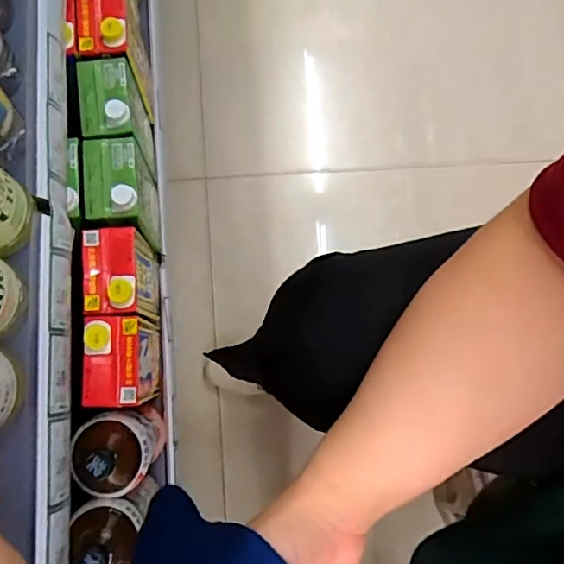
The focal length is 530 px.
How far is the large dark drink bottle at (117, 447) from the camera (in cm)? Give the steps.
Edge pixels: (71, 445), (165, 445)
Actual size ≈ 10.6 cm
Apparent size = 165 - 71 = 94 px
Depth = focal length * actual size / apparent size = 530 * 10.6 / 94 = 59.8 cm
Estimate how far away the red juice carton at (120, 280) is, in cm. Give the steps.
Edge pixels: (120, 226), (120, 314)
Actual size ≈ 10.7 cm
Apparent size = 314 - 226 = 88 px
Depth = focal length * actual size / apparent size = 530 * 10.7 / 88 = 64.4 cm
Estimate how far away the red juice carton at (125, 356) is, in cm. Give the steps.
Edge pixels: (120, 316), (120, 409)
Actual size ≈ 10.9 cm
Apparent size = 409 - 316 = 93 px
Depth = focal length * actual size / apparent size = 530 * 10.9 / 93 = 62.1 cm
